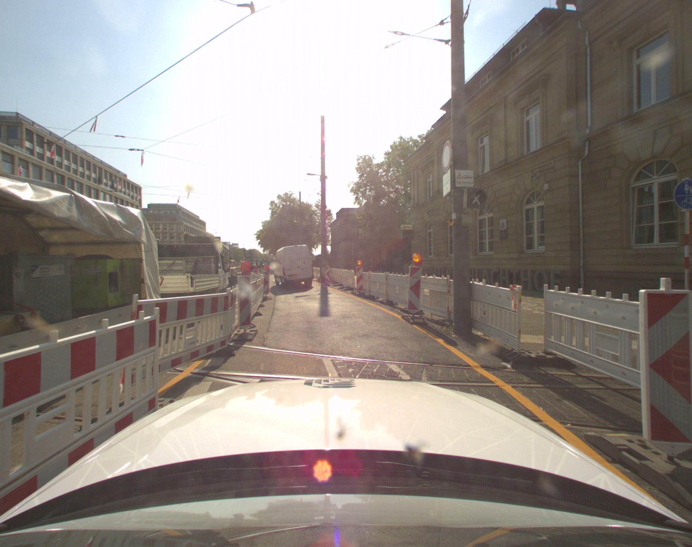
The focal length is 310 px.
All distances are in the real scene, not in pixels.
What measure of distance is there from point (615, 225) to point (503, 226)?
4.82 meters

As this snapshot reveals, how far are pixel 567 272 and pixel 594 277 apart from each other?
80 centimetres

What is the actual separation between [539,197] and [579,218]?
264 cm

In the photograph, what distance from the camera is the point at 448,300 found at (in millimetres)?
7412

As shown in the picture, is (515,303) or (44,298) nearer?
(44,298)

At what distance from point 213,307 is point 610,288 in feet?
43.0

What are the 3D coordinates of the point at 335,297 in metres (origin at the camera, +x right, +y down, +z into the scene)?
(-0.51, 1.03, 13.98)

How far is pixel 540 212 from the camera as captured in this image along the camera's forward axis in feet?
48.1

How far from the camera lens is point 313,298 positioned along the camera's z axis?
13.1m

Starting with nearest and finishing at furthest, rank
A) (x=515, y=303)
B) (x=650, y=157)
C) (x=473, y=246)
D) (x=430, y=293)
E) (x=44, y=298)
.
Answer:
(x=44, y=298) → (x=515, y=303) → (x=430, y=293) → (x=650, y=157) → (x=473, y=246)

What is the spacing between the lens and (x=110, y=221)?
4.23m

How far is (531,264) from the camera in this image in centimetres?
1432

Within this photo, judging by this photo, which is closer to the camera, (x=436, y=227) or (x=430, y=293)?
(x=430, y=293)

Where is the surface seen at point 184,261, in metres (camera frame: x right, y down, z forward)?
(-4.55, -0.35, 8.43)

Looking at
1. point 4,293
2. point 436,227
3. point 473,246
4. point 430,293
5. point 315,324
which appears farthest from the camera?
point 436,227

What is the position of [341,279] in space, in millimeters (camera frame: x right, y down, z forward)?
(-359, 377, 20806)

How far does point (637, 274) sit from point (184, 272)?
14088 mm

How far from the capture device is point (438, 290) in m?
7.83

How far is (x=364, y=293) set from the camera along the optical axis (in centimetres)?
1403

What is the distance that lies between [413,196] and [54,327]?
26.5 metres

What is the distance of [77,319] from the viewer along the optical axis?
4.08 m

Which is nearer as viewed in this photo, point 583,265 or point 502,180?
point 583,265

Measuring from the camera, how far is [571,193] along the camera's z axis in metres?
12.4
